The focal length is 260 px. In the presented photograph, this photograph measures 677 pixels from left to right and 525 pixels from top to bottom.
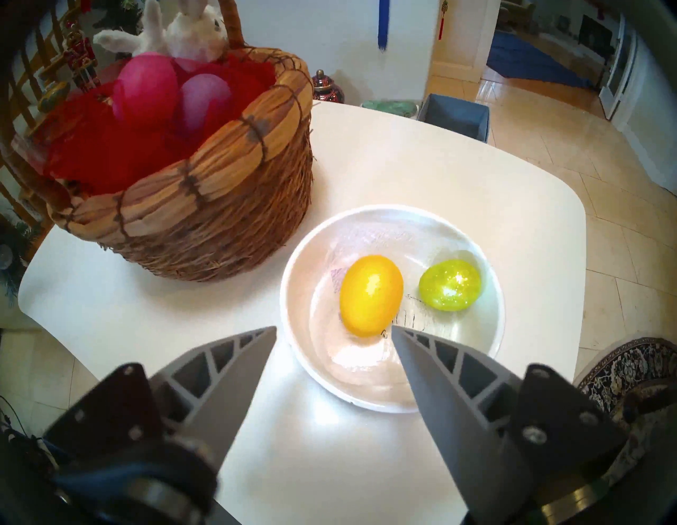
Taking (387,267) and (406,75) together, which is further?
(406,75)

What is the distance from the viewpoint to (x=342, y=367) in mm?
173

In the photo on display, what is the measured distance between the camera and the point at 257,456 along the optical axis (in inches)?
6.05

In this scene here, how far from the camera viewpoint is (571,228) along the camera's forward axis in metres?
0.236

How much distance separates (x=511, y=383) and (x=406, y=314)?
0.117 meters

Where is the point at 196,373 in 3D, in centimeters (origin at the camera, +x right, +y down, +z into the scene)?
(-4.2, 3.4, 7.3)

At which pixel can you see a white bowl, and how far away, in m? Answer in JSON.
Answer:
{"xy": [366, 395], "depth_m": 0.131}

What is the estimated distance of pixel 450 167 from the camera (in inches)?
11.42

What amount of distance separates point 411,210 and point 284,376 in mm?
152

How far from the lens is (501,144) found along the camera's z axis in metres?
1.579

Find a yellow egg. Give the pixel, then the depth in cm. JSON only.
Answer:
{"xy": [371, 295], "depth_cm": 15.8}

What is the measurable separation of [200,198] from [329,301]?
113 millimetres

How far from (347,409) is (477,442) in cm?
12.1

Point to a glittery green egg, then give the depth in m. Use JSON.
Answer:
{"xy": [450, 284], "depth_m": 0.162}

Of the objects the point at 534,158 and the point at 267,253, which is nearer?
the point at 267,253

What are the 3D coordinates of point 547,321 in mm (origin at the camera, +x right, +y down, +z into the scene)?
(177, 51, 190)

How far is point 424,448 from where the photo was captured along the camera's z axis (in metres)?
0.151

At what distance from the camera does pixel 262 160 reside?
147 mm

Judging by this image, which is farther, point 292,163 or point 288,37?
point 288,37

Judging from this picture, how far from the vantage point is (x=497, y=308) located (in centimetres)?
14.7
